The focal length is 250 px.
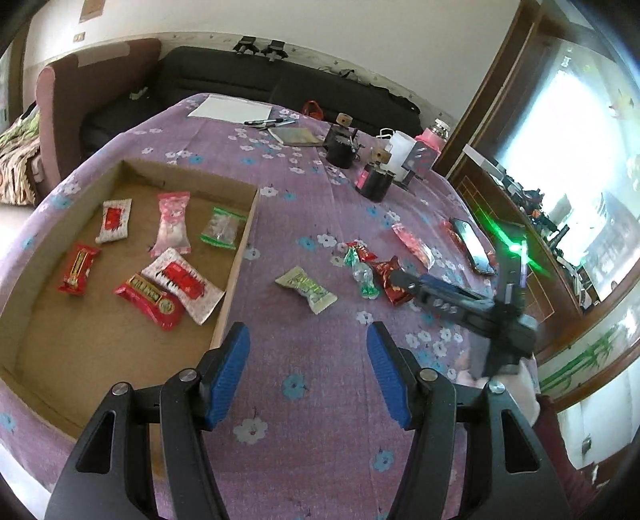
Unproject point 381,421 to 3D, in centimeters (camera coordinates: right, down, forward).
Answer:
(6.7, 14.6, 18.7)

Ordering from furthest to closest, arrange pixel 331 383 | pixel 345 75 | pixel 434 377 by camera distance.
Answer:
pixel 345 75
pixel 331 383
pixel 434 377

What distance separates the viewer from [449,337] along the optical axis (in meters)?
0.285

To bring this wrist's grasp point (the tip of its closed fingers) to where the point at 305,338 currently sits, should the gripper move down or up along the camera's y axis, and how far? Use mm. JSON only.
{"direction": "down", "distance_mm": 35}

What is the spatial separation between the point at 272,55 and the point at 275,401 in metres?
1.666

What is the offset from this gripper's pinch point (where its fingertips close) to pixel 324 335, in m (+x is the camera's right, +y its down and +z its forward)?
(0.016, 0.035, 0.100)

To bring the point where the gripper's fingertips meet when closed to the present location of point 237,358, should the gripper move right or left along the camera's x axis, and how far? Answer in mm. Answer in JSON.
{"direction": "left", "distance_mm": 30}

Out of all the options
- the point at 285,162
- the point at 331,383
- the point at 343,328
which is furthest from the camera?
the point at 285,162

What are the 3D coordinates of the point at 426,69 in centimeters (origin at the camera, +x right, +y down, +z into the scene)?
(84.9, -138.8, 120.5)

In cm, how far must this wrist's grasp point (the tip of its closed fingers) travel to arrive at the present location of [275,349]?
9.0

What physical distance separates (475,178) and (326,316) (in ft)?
4.644

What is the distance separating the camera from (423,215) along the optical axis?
0.467 meters

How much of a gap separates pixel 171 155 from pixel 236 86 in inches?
48.70

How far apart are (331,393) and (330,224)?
227 millimetres

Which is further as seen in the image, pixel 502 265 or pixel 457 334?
pixel 457 334

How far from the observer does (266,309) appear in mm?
229

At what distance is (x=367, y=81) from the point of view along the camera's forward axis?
132.4 centimetres

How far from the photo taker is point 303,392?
0.187 metres

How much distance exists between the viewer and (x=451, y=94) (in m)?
1.316

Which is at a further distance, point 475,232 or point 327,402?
point 475,232

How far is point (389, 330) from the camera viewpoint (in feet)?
0.856

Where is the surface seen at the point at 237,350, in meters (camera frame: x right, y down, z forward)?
(-0.031, 0.038, 0.099)

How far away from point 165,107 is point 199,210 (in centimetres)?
145.4

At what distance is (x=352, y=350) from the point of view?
230mm

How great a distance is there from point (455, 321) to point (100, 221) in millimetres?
378

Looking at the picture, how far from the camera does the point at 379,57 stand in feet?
3.899

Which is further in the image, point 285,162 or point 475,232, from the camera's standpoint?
point 475,232
